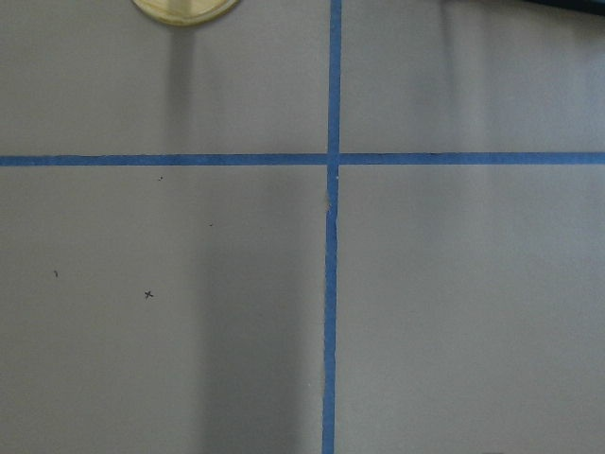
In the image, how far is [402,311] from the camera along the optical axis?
1.233ft

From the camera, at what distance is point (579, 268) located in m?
0.363

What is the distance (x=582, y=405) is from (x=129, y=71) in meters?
0.496

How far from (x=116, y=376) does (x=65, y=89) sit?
0.278 metres

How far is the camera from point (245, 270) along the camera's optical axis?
1.287ft

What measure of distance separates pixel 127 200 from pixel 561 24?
0.419 metres

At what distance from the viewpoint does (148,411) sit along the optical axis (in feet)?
1.287

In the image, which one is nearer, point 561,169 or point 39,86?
point 561,169

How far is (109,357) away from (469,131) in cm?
38.1

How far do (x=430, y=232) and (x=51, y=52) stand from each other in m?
0.401

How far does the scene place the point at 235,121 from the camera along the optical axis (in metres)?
0.403

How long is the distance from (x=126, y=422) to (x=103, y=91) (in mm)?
309

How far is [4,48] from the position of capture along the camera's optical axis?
433 millimetres

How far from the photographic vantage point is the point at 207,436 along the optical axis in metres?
0.385

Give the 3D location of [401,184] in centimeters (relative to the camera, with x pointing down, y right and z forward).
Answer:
(-3.6, 8.6, 38.3)

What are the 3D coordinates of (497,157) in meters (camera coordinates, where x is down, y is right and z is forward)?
(-0.059, 0.167, 0.376)

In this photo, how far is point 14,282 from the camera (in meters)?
0.414

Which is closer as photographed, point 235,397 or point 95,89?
point 235,397

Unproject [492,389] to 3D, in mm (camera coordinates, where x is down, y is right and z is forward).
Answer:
(136, 158, 364)

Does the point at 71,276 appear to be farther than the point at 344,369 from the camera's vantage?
Yes

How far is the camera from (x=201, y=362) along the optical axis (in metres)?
0.390
